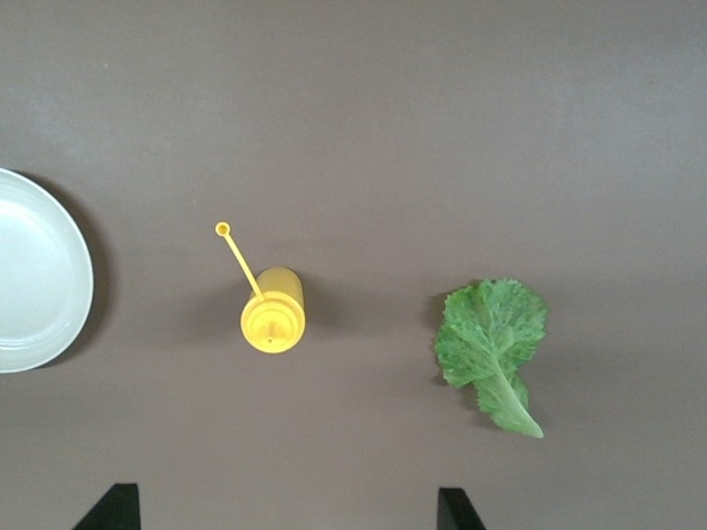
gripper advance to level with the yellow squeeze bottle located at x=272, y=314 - 8.2 in
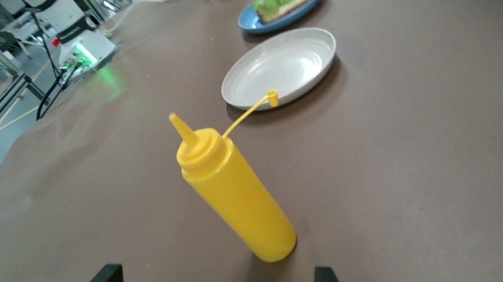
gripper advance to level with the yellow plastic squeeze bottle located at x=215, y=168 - 3.8 in
